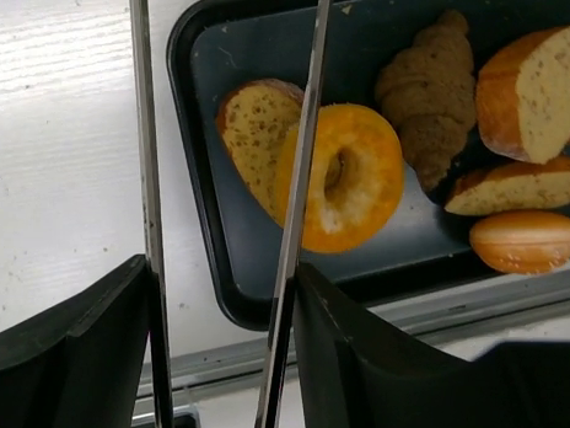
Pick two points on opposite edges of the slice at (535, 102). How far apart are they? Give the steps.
True size ≈ 8.4 cm
Opposite edges: (530, 161), (542, 31)
Size in the image = √((542 − 530)² + (161 − 31)²) = 131 px
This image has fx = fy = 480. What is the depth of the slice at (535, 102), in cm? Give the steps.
Distance = focal length × true size ÷ size in the image = 480 × 8.4 ÷ 131 = 30.8 cm
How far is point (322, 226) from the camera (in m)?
0.307
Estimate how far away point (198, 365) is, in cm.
39.7
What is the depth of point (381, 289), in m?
0.382
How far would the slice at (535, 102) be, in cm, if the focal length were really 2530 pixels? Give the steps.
Distance = focal length × true size ÷ size in the image = 2530 × 8.4 ÷ 131 = 162.2 cm
